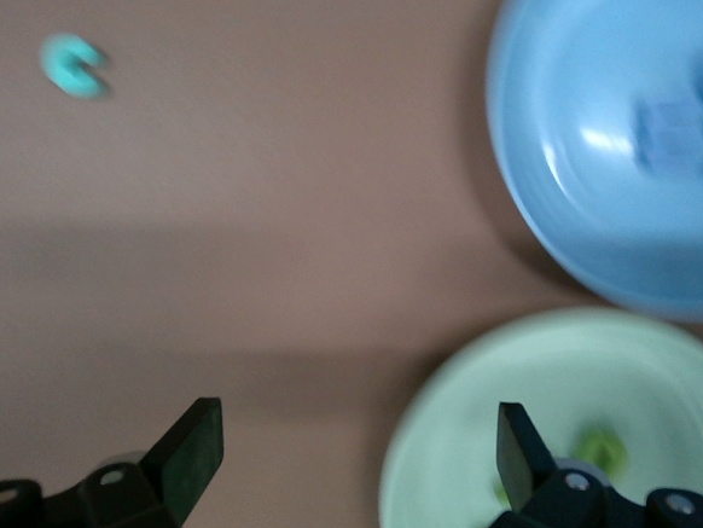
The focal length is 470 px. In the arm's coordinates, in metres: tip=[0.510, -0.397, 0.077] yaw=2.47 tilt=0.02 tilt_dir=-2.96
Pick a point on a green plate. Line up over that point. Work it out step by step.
Green plate: at (626, 373)
Going straight down, the gripper lands at: (369, 353)
Offset right in the image ≈ 0.134 m
Offset up in the image ≈ -0.013 m
Image right, in the arm's axes = (cos(yaw), sin(yaw)) = (cos(2.47), sin(2.47)) = (-0.783, 0.622)
Image up, in the arm's axes = (-sin(yaw), cos(yaw)) = (-0.622, -0.783)
Move = offset right × image right + offset up × image up = 0.134 × (-0.783, 0.622) + (-0.013) × (-0.622, -0.783) = (-0.097, 0.094) m
Target = tip + move = (0.510, -0.397) + (-0.097, 0.094) = (0.413, -0.303) m
Distance to move = √((-0.097)² + 0.094²) = 0.135 m
Lined up before moving (within 0.02 m)? 0.135 ≥ 0.02, so no
